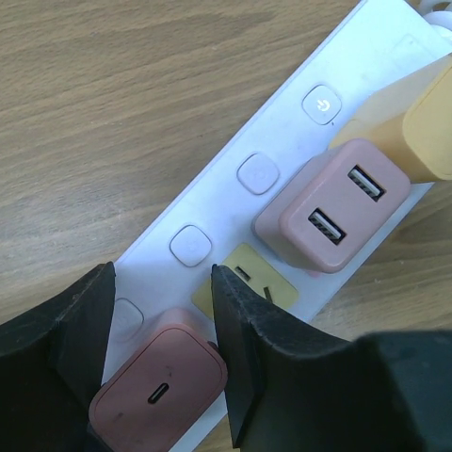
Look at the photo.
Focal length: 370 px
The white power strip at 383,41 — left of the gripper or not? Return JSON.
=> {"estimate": false}
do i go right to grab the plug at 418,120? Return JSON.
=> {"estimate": true}
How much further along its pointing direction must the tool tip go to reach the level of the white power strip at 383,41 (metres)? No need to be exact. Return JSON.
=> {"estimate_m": 0.08}
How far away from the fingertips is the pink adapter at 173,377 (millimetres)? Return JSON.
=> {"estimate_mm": 50}
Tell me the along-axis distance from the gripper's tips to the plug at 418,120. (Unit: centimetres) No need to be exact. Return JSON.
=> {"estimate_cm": 1}
